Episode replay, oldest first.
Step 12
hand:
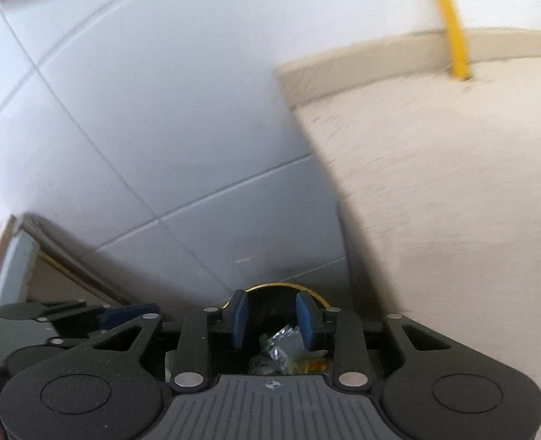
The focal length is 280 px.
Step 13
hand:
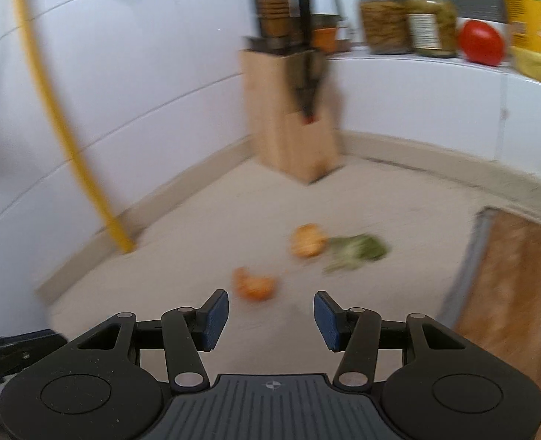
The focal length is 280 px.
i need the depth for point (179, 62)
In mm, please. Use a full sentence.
From where the picture was taken, point (179, 62) is about 405 millimeters away.
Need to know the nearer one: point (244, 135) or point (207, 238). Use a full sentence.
Checking point (244, 135) against point (207, 238), the one with less depth is point (207, 238).
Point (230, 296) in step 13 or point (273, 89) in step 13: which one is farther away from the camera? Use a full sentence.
When point (230, 296) in step 13 and point (273, 89) in step 13 are compared by camera distance, the farther is point (273, 89) in step 13.
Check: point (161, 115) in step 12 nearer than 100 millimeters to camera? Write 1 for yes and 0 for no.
0
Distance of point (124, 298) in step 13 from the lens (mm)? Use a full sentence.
The camera sees point (124, 298) in step 13 at a depth of 313 millimeters.
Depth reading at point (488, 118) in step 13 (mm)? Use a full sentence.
Point (488, 118) in step 13 sits 259 millimeters from the camera.
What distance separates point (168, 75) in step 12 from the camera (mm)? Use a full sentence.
The range from the camera to point (168, 75) in step 12 is 222 millimeters.
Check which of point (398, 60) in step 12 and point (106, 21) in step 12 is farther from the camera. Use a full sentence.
Of point (398, 60) in step 12 and point (106, 21) in step 12, the more remote from the camera is point (398, 60) in step 12.
